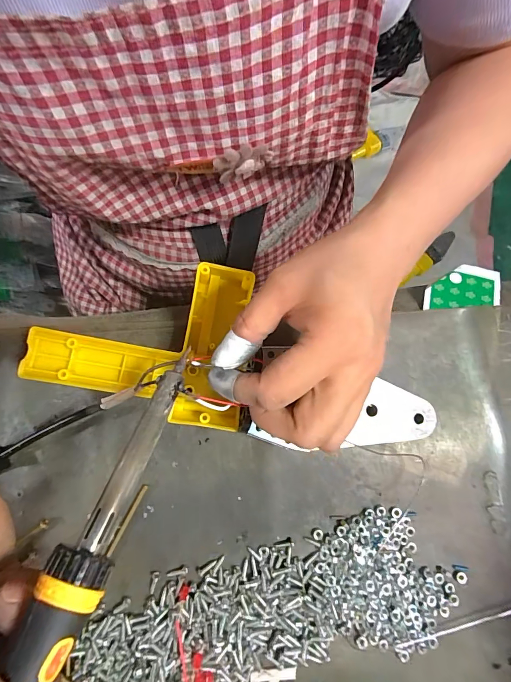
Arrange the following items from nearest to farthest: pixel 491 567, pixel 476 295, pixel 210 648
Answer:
pixel 210 648 < pixel 491 567 < pixel 476 295

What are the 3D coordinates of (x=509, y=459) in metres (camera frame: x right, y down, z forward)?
(0.189, 0.088, 0.254)

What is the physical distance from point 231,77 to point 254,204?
0.358 feet

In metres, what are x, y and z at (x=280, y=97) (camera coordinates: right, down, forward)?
(0.013, -0.127, 0.179)

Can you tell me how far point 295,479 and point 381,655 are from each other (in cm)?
12.8

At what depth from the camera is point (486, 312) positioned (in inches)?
10.92

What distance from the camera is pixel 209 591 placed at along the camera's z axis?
23.5cm

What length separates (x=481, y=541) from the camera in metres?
0.250

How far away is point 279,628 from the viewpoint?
23.1cm

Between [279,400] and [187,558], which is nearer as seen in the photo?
[279,400]

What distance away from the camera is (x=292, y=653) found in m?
0.231

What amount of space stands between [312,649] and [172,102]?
1.136ft

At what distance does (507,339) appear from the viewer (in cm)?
27.4

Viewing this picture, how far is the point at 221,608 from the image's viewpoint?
23.1 centimetres

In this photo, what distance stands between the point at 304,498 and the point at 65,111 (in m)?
0.277

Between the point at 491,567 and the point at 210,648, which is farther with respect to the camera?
the point at 491,567

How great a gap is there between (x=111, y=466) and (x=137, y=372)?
73 millimetres

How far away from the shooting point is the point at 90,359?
23.7cm

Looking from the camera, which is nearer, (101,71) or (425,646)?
(101,71)

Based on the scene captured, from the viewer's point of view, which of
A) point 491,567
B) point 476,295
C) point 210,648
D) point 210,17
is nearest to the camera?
point 210,17

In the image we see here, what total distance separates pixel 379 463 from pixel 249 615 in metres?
0.136

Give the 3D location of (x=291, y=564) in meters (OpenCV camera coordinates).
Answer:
(0.026, 0.158, 0.241)

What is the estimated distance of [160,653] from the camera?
223 millimetres
